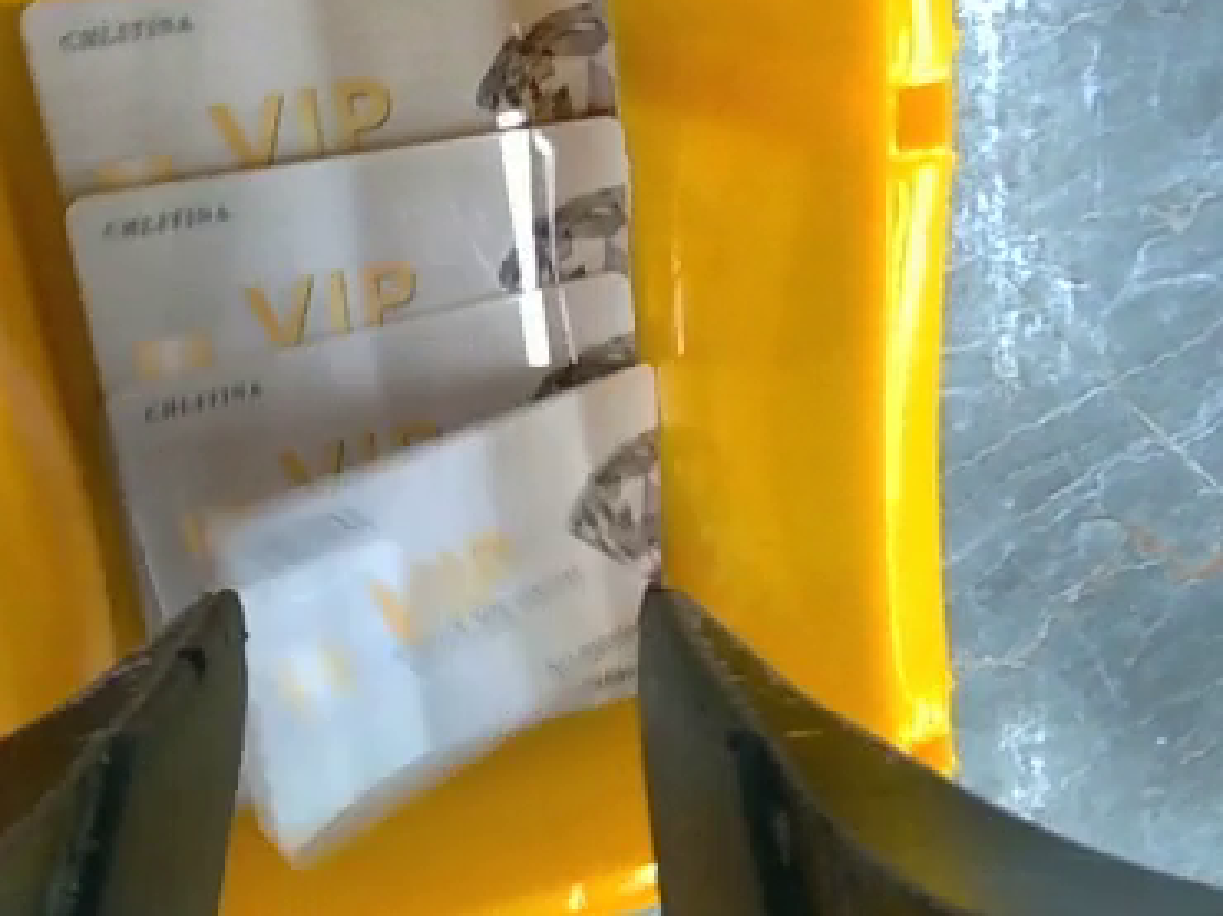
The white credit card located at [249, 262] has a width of 2.7cm.
